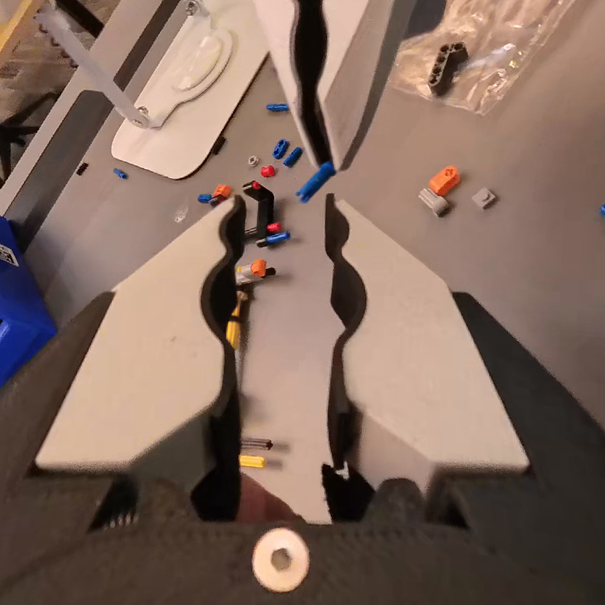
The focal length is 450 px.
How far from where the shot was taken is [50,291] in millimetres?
428

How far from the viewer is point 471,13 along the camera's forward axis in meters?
0.261

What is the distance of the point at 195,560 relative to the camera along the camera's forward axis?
0.173 ft

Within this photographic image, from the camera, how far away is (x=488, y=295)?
0.693 ft

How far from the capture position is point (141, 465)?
65mm

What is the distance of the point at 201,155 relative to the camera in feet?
1.187

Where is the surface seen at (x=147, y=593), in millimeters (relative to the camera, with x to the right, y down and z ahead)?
(-16, 29, 50)

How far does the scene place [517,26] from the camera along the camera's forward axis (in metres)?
0.241

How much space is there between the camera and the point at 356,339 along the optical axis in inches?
3.31

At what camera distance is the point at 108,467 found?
0.212 ft

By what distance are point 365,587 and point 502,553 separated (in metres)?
0.016

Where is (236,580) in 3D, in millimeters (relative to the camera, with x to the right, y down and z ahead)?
(-7, 29, 52)

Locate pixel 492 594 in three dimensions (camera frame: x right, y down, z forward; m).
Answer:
(0.019, 0.029, 0.052)
